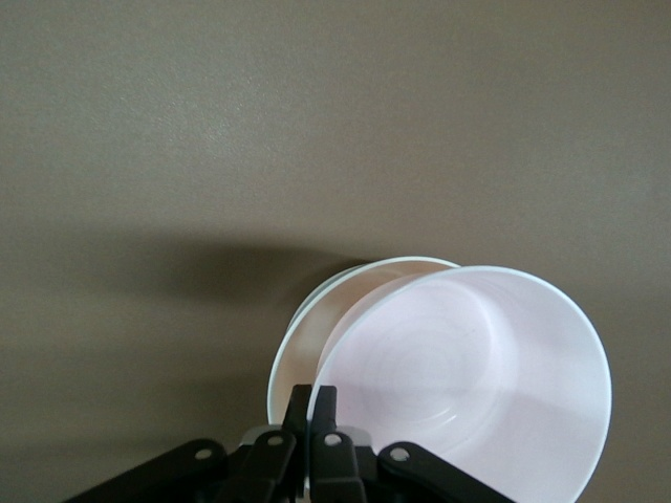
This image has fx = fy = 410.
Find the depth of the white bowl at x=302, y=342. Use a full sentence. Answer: Looking through the camera, the white bowl at x=302, y=342 is about 209 millimeters away.
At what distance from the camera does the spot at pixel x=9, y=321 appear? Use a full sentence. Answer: The spot at pixel x=9, y=321 appears at a camera distance of 181 millimeters.
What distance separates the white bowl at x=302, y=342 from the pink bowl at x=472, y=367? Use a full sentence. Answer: The actual distance between the white bowl at x=302, y=342 and the pink bowl at x=472, y=367 is close to 84 millimeters.
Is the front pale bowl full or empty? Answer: Empty
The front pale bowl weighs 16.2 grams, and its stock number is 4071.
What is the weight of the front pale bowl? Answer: 16.2 grams
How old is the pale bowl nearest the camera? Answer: The photo can't show how old the bowl is.
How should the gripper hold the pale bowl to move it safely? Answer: Gently, by the rim
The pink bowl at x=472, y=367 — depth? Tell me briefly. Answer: The depth of the pink bowl at x=472, y=367 is 191 millimeters.
